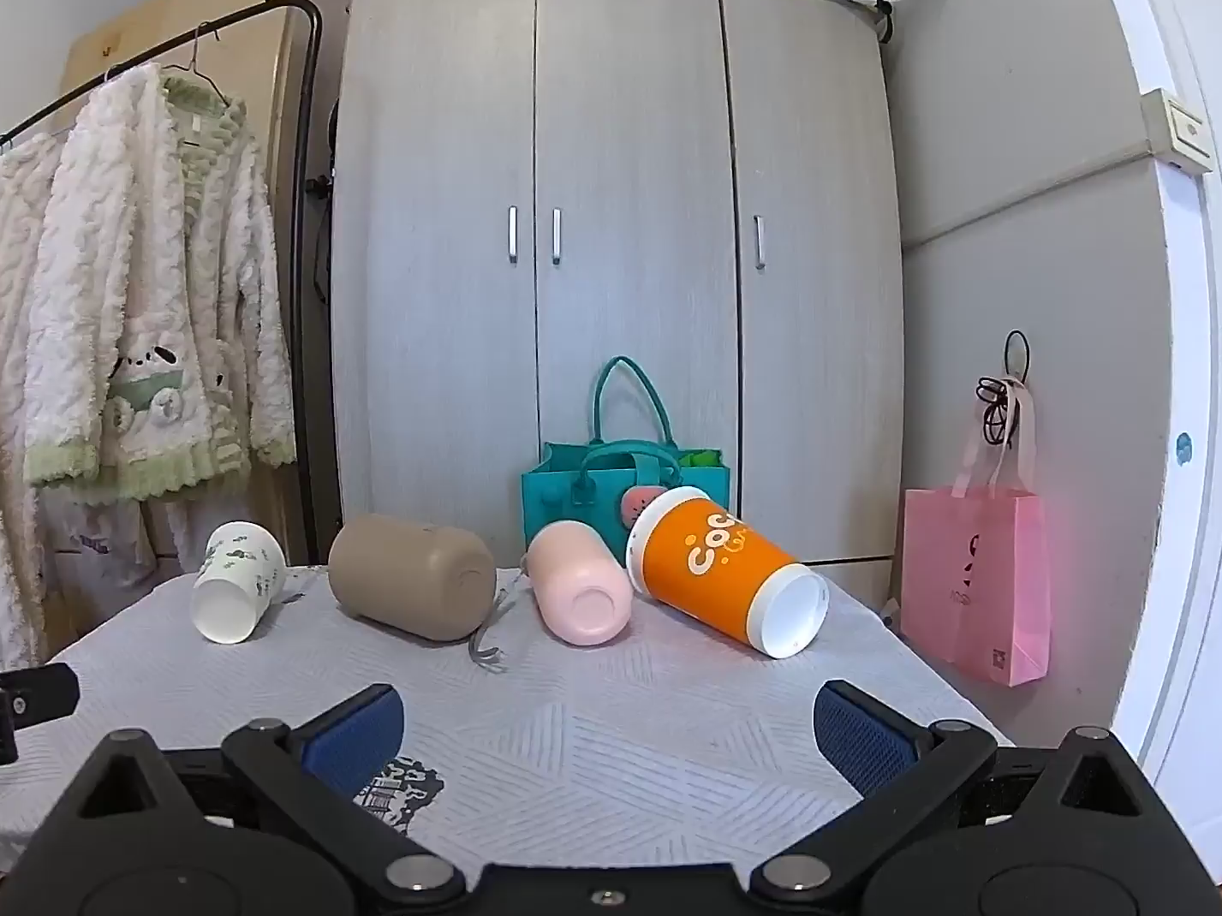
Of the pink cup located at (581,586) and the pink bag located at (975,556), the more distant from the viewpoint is the pink bag.
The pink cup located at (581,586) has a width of six centimetres.
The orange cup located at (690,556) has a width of seven centimetres.
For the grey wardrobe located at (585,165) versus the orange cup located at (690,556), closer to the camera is the orange cup.
